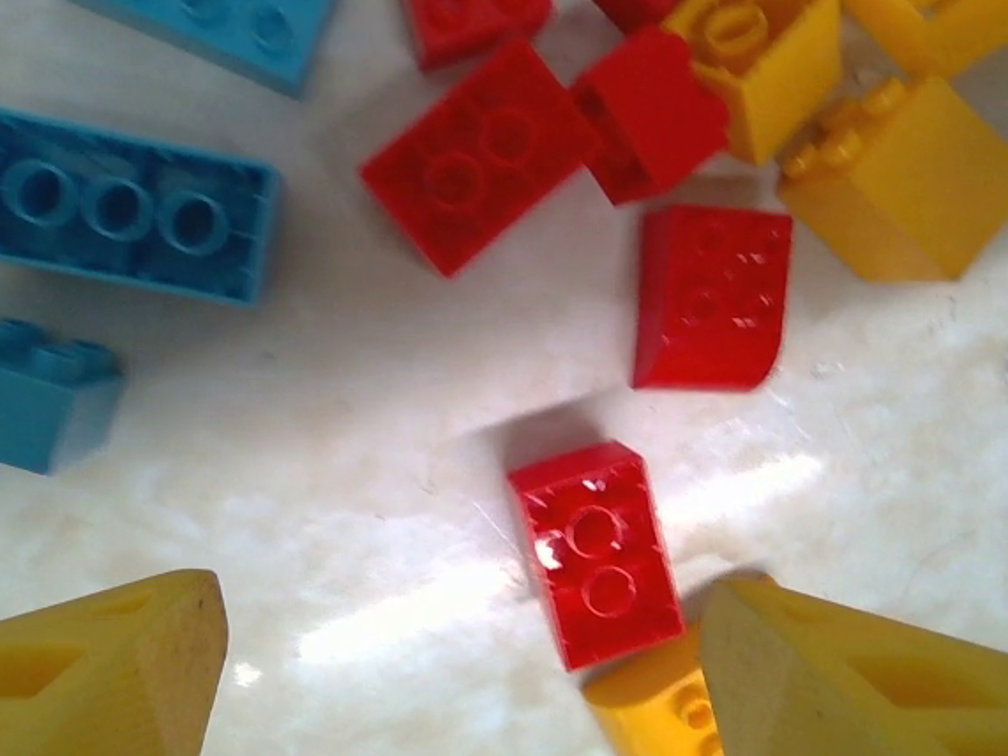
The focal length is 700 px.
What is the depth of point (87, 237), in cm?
15.2
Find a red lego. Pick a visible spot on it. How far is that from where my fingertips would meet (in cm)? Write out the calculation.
Where the fingertips would meet: at (465, 609), depth ≈ 9.4 cm
Red lego: at (595, 553), depth ≈ 16.9 cm
Ahead = object depth − fingertip depth = 16.9 − 9.4 = 7.5 cm
Right of the fingertips ≈ 3.2 cm
Down from the fingertips ≈ 1.4 cm
Straight-line distance = √(ahead² + right² + down²) = √(7.5² + 3.2² + 1.4²) = 8.3 cm
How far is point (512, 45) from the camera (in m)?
0.15
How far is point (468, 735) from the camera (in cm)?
19.3
